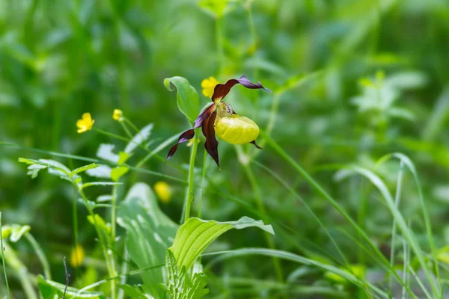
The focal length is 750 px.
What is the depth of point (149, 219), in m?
0.67
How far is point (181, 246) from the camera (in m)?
0.57
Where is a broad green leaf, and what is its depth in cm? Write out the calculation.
Pixel: (205, 236)
Opposite edges: (170, 249), (261, 220)
Span in the image = sqrt((261 - 170)^2 + (249 - 220)^2) = 96 px
Physical span: about 7.2 cm
Distance = focal length * physical span / span in the image = 750 * 7.2 / 96 = 56.2 cm
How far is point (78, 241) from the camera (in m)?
0.85
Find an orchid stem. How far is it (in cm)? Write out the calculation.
Pixel: (191, 180)
Opposite edges: (185, 221), (196, 129)
Span in the image = sqrt((196 - 185)^2 + (221 - 129)^2) = 93 px
Physical span: about 7.1 cm
Distance = focal length * physical span / span in the image = 750 * 7.1 / 93 = 57.3 cm
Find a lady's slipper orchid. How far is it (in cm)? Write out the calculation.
Pixel: (222, 122)
Opposite edges: (168, 159), (260, 84)
Span in the image = sqrt((260 - 168)^2 + (159 - 84)^2) = 119 px
Physical span: about 8.9 cm
Distance = focal length * physical span / span in the image = 750 * 8.9 / 119 = 56.1 cm
